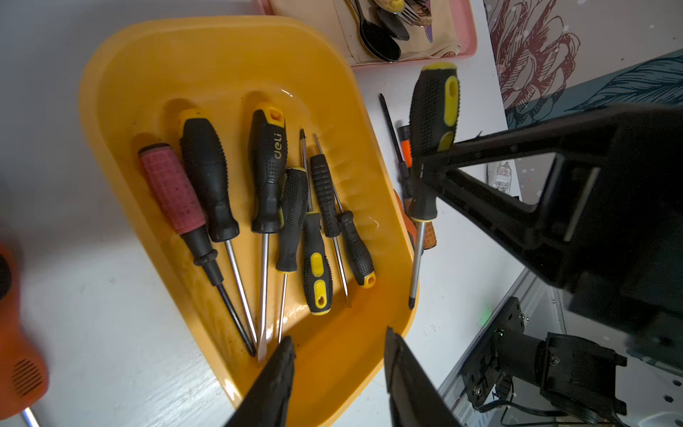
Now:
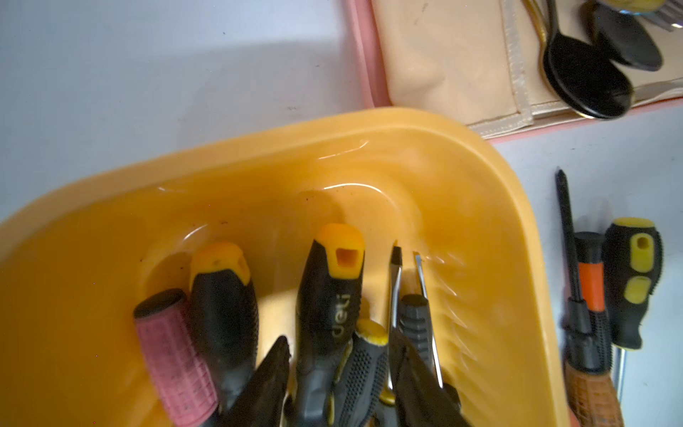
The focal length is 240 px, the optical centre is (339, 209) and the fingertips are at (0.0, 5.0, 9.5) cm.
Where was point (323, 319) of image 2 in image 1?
[267, 146]
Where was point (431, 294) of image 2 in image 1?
[326, 157]
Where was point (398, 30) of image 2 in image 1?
[281, 3]
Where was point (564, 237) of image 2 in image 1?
[389, 130]
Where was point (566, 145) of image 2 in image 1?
[380, 80]
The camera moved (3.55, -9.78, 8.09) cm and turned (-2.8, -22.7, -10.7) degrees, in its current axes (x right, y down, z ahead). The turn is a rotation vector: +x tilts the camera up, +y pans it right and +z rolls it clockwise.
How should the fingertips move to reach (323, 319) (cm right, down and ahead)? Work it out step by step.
In image 1: (267, 146)
Lens distortion: small
With the camera's turn undone = (267, 146) rotated by (2.8, 22.7, 10.7) degrees = (377, 132)
Disparity in y = 132 - 319 = -187 px
Pixels from centre = 132 - 209 = -77 px
Depth = (focal length * move down - pixels from centre * move ahead) / disparity = (240 * (-9.78) - (-77) * 8.09) / (-187) = (-2347.2 - (-622.93)) / (-187) = -1724.27 / (-187) = 9.2 cm
Right of the camera ≈ -0.6 cm
Down from the camera ≈ 4.0 cm
Offset = (right, down, depth) - fingertips = (-0.6, 4.0, 9.2) - (0.0, 5.0, 9.5) = (-0.6, -1.0, -0.3) cm
Between the fingers? maybe
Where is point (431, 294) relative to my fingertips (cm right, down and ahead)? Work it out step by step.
In image 1: (326, 157)
Lens distortion: small
With the camera's turn undone = (326, 157) rotated by (2.8, 22.7, 10.7) degrees = (437, 148)
Disparity in y = 148 - 294 = -146 px
Pixels from centre = 148 - 209 = -61 px
Depth = (focal length * move down - pixels from centre * move ahead) / disparity = (240 * (-9.78) - (-61) * 8.09) / (-146) = (-2347.2 - (-493.49)) / (-146) = -1853.71 / (-146) = 12.7 cm
Right of the camera ≈ 4.9 cm
Down from the camera ≈ 4.2 cm
Offset = (right, down, depth) - fingertips = (4.9, 4.2, 12.7) - (0.0, 5.0, 9.5) = (4.9, -0.8, 3.2) cm
Between the fingers? no
